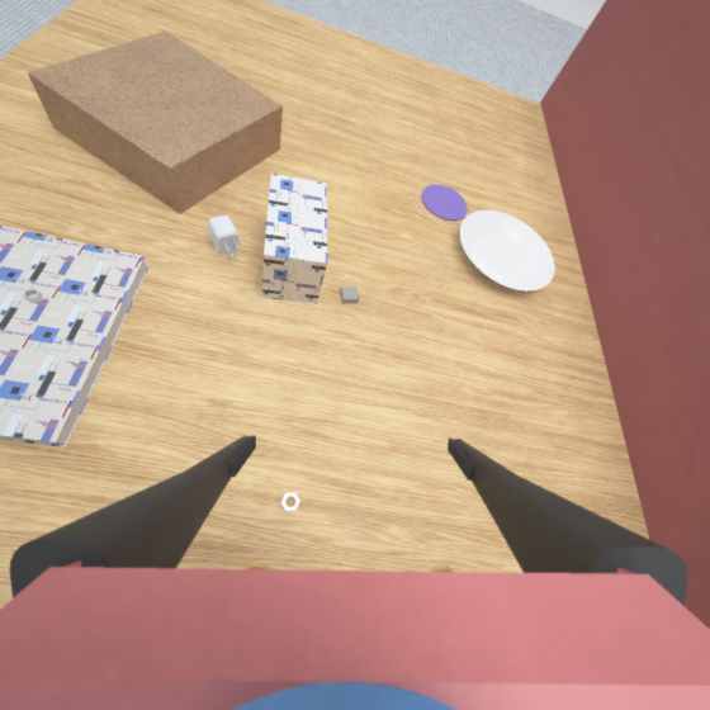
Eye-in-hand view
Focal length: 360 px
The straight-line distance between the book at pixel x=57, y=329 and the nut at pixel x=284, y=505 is 29.4 centimetres.
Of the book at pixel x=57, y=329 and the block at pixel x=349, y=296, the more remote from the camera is the block.
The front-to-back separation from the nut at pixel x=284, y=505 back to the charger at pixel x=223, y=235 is 10.1 centimetres.
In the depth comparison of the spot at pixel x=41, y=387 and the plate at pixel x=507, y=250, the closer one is the spot at pixel x=41, y=387.
